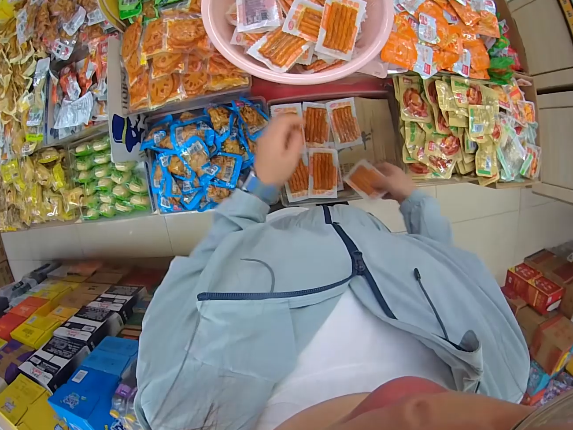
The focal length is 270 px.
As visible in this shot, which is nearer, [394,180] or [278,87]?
[394,180]

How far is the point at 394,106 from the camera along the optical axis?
1.910 ft

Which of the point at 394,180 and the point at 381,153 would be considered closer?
the point at 394,180

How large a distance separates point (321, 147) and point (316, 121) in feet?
0.22

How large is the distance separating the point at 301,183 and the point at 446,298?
0.47m

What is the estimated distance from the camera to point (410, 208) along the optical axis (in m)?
0.49

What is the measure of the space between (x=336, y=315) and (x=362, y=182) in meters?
0.43

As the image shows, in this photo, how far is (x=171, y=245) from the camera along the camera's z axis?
5.140 feet

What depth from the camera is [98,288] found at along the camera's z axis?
4.065 ft

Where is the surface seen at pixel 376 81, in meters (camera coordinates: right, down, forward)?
(0.226, -0.327, 0.591)

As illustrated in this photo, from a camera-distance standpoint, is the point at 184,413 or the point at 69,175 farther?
the point at 69,175

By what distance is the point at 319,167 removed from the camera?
638mm

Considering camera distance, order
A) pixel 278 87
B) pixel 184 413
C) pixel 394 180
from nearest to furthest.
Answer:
pixel 184 413 → pixel 394 180 → pixel 278 87

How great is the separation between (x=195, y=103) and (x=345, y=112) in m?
0.35

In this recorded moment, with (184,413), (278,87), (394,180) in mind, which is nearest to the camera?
(184,413)

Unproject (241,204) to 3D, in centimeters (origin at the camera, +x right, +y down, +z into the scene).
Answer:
(-6.8, -1.7, 41.4)

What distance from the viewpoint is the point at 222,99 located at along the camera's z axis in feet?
1.86

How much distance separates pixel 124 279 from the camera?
146.3cm

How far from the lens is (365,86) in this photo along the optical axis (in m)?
0.59

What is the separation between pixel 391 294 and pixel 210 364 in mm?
168

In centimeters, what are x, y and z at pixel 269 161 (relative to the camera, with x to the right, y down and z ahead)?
(-2.5, -8.0, 40.6)

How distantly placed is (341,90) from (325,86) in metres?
0.04

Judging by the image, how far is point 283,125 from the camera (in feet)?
1.34
